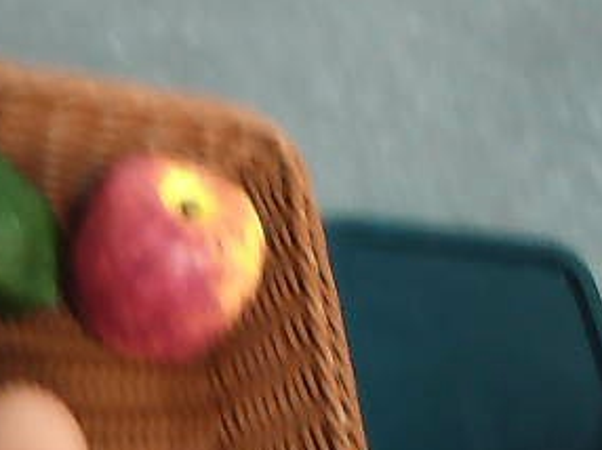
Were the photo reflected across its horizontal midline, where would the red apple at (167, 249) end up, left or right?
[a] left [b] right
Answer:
[a] left
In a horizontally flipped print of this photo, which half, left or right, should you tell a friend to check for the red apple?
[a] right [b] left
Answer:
[a] right
